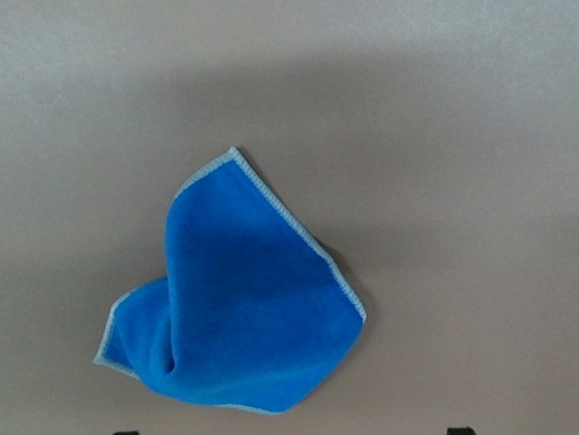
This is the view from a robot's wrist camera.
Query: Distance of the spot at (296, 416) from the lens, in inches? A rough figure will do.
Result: The depth is 16 inches.
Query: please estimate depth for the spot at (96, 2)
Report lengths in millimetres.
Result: Looks like 342 millimetres.
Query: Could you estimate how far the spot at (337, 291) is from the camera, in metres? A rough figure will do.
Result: It's 0.36 metres away.
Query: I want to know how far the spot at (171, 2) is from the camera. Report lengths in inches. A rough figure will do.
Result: Looks like 13 inches.
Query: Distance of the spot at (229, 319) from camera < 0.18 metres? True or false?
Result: False.
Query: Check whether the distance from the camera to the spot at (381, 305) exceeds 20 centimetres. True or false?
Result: True.
